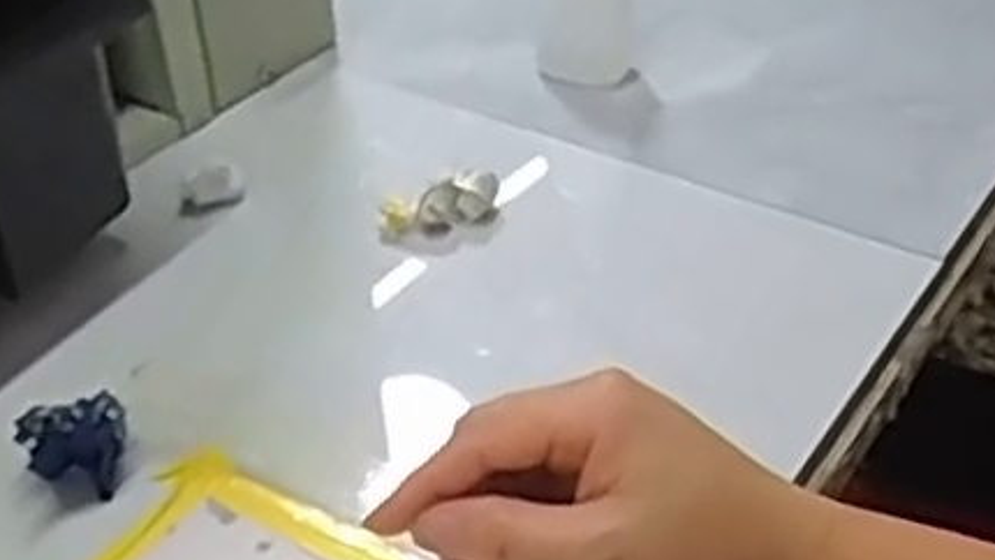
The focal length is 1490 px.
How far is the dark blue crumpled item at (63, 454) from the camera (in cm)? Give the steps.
Opposite edges: (13, 442), (128, 442)
Physical size ≈ 3.6 cm
Size in the image = 128 − 13 = 115 px
Distance = focal length × physical size ÷ size in the image = 1490 × 3.6 ÷ 115 = 46.6 cm
